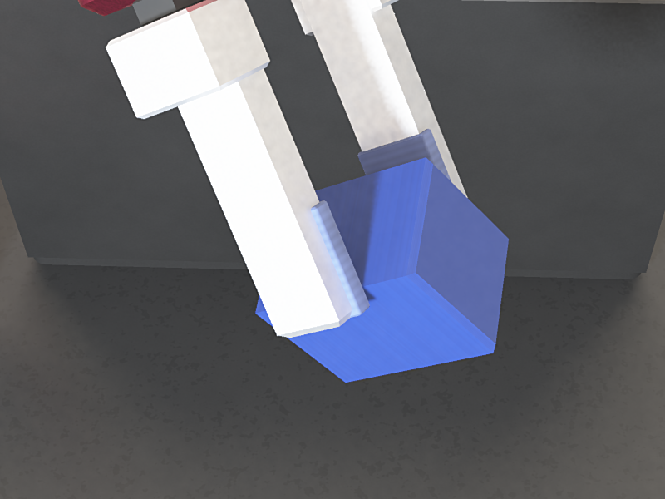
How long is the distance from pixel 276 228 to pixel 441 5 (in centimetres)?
32.3

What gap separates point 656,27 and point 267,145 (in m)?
0.359

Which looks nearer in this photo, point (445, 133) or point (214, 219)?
point (445, 133)

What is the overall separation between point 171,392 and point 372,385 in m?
0.106

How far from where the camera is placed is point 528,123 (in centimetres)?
70.0

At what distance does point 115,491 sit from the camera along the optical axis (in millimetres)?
710

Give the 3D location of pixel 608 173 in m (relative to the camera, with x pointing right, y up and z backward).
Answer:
(0.140, 0.039, -0.730)

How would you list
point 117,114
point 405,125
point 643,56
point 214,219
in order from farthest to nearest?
point 214,219 → point 117,114 → point 643,56 → point 405,125

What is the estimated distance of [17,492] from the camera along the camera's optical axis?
0.710 metres

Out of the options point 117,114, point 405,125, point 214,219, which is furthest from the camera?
point 214,219

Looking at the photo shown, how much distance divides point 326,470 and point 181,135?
0.182 metres

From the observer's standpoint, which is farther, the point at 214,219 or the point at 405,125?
the point at 214,219

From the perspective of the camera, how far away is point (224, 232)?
78.9 cm

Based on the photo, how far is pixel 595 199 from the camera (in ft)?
2.458

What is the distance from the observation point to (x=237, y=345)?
2.555 ft

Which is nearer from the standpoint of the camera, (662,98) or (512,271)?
(662,98)

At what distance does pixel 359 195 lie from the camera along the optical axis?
14.27 inches

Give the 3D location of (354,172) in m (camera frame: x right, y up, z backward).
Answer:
(0.011, 0.039, -0.739)

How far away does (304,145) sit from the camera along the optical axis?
2.366ft

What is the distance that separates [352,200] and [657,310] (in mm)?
468

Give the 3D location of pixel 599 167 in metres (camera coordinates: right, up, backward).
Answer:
(0.135, 0.041, -0.727)

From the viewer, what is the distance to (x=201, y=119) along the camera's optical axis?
33.3 centimetres

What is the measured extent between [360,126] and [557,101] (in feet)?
1.033
